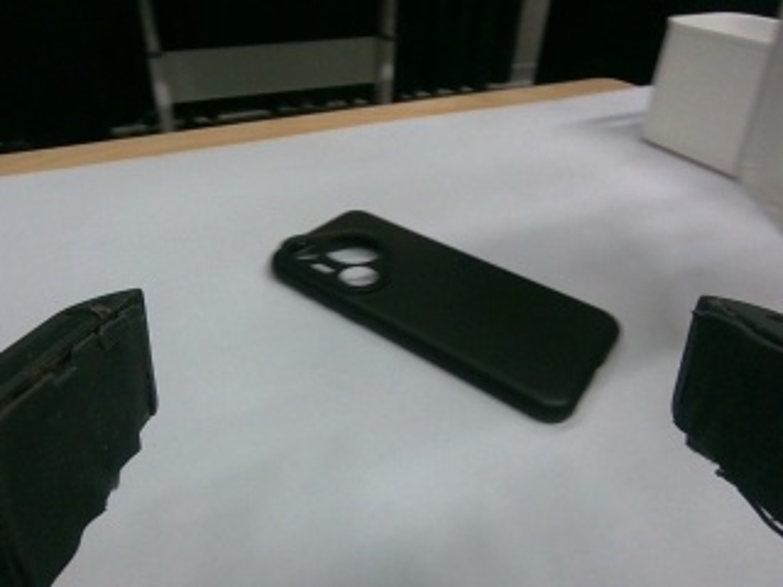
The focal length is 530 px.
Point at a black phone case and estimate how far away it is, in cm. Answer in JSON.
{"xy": [446, 304], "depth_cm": 24.9}
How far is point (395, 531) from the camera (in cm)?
17.0
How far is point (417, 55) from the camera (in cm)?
235.6
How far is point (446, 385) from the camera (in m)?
0.22
